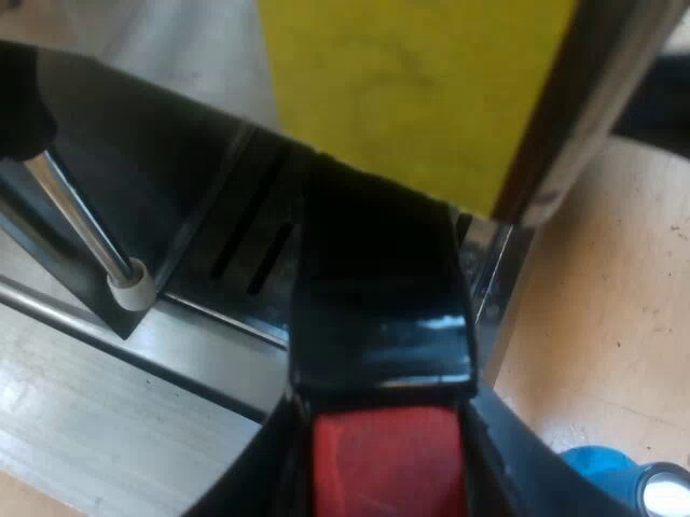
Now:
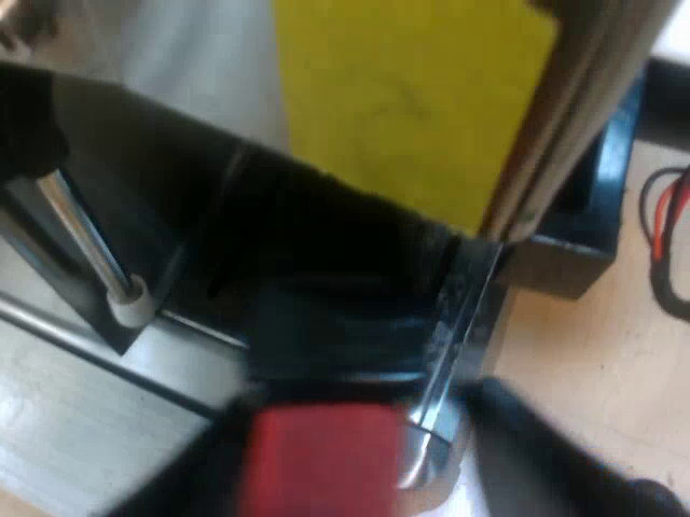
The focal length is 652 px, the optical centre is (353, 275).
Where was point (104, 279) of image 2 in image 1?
[102, 262]
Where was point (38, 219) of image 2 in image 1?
[30, 201]
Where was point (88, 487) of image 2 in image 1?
[94, 472]
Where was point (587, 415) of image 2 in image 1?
[602, 394]
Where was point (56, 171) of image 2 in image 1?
[44, 153]
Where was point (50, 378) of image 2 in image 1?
[53, 362]
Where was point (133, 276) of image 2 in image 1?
[132, 259]
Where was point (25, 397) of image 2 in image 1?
[28, 382]
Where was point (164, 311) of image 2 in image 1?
[166, 294]
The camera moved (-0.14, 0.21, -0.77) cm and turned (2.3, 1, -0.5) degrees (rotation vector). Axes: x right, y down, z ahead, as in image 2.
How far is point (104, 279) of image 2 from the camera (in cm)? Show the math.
In image 1: (102, 262)
Lens distortion: small
With the camera's turn undone = (102, 262) rotated by (-2.3, -1, 0.5) degrees = (89, 286)
Shift in x = 89 - 104 = -15 px
Pixels from centre = 89 - 353 = -264 px
Depth = (focal length * move right - pixels from centre * move ahead) / shift = (652 * (-0.14) - (-264) * (-0.77)) / (-15) = (-91.28 - 203.28) / (-15) = -294.56 / (-15) = 19.6 cm
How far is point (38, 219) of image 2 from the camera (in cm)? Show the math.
In image 1: (30, 201)
Lens distortion: small
With the camera's turn undone = (30, 201) rotated by (-2.3, -1, 0.5) degrees = (18, 224)
Shift in x = 18 - 38 = -20 px
Pixels from centre = 18 - 353 = -335 px
Depth = (focal length * move right - pixels from centre * move ahead) / shift = (652 * (-0.14) - (-335) * (-0.77)) / (-20) = (-91.28 - 257.95) / (-20) = -349.23 / (-20) = 17.5 cm
